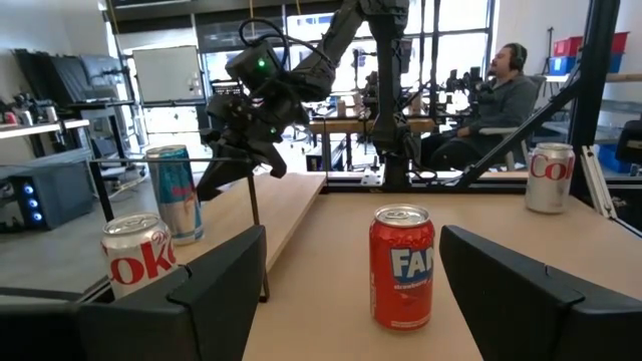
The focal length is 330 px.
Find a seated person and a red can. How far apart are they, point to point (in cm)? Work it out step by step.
Seated person: pixel (502, 100), depth ≈ 194.2 cm
Red can: pixel (402, 266), depth ≈ 30.9 cm
Offset across the image ≈ 115.4 cm
Depth offset = 194.2 − 30.9 = 163.3 cm
Straight-line distance = √(offset across the image² + depth offset²) = √(115.4² + 163.3²) = 200.0 cm
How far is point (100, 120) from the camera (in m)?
3.816
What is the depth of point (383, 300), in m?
0.332
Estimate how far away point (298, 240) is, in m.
0.549
